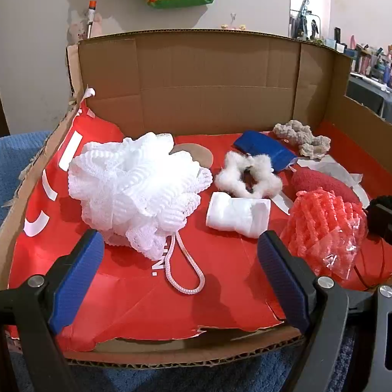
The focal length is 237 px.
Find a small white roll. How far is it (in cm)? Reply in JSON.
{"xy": [237, 213], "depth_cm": 16.8}
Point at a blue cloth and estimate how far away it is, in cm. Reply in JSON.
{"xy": [262, 148], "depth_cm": 26.1}
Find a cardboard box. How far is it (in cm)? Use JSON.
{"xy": [212, 79], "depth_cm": 27.0}
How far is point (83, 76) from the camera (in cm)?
24.6
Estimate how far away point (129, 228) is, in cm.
12.8
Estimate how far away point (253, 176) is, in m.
0.218
